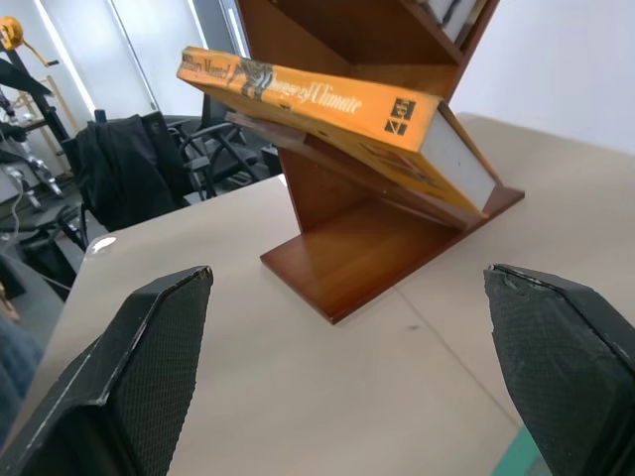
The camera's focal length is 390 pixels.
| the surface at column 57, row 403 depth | 2.2 in |
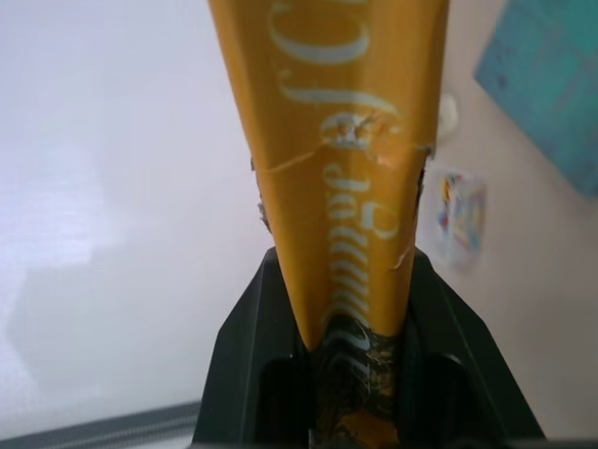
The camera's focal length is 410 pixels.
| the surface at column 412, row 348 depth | 2.4 in |
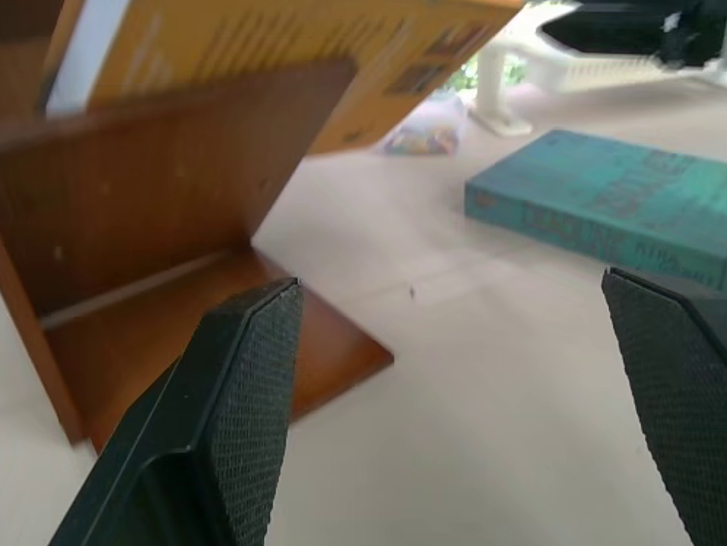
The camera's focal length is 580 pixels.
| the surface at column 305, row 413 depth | 12.6 in |
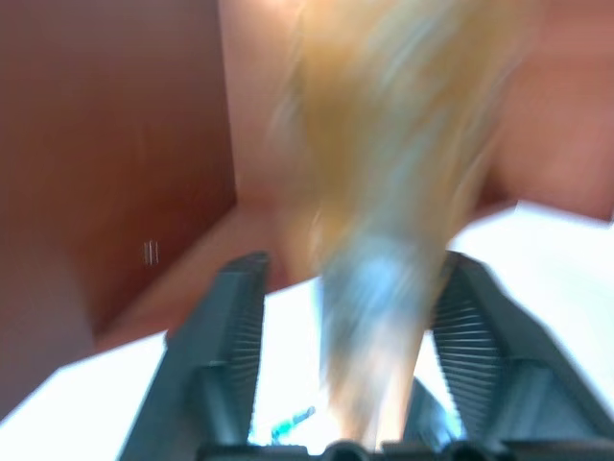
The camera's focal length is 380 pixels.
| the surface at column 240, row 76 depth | 10.4 in |
